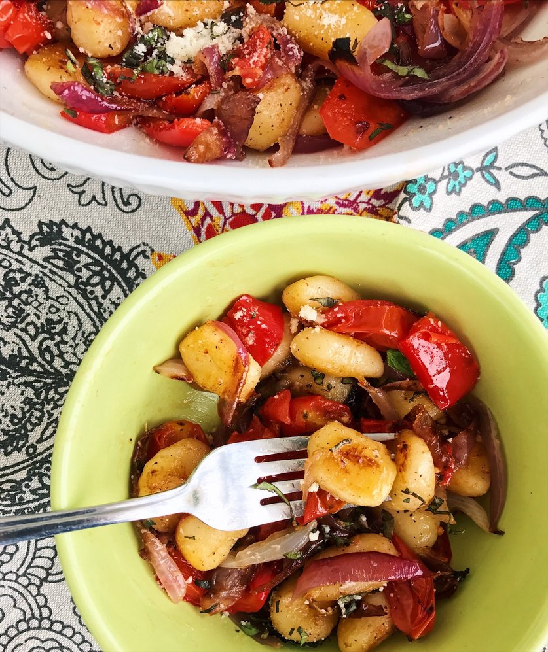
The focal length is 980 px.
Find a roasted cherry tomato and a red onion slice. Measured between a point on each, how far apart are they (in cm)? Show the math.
Roasted cherry tomato: pixel (412, 600), depth ≈ 30.8 cm
Red onion slice: pixel (358, 570), depth ≈ 30.2 cm
Gap across the image ≈ 2.1 cm
Depth gap = 30.8 - 30.2 = 0.6 cm
Total distance = √(gap across the image² + depth gap²) = √(2.1² + 0.6²) = 2.2 cm
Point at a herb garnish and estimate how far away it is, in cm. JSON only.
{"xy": [404, 69], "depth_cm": 29.5}
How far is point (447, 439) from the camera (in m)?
0.321
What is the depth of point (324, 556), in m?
0.313
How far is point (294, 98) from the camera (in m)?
0.303
